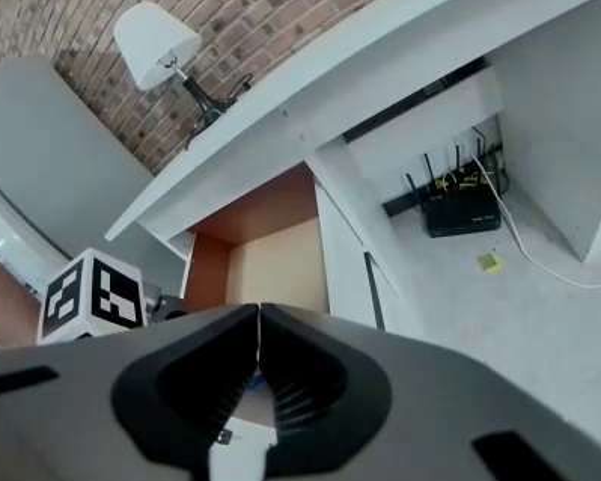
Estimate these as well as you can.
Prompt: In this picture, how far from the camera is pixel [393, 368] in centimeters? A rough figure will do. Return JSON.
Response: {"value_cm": 6}

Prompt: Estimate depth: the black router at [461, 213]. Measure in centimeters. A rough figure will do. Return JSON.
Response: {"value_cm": 74}

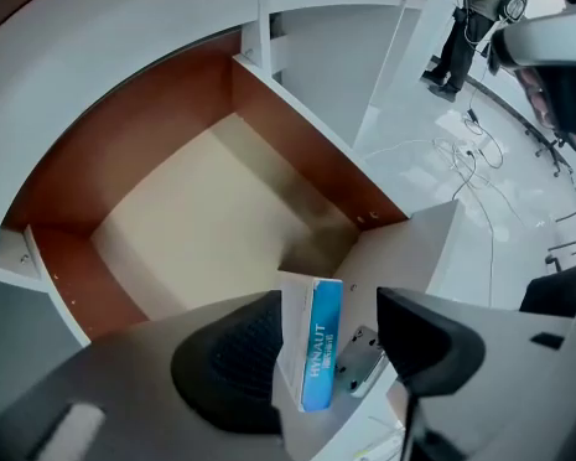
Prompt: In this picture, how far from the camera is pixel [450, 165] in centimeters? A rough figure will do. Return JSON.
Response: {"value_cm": 81}

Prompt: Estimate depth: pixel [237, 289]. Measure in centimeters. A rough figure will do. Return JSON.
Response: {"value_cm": 23}

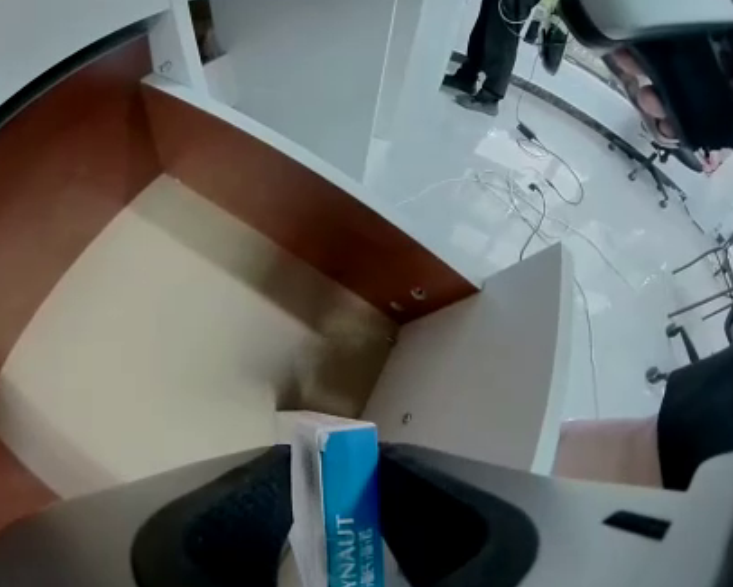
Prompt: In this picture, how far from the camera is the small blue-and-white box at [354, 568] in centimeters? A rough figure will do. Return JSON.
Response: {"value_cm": 7}

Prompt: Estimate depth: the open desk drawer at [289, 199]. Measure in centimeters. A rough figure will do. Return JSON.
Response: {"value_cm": 18}

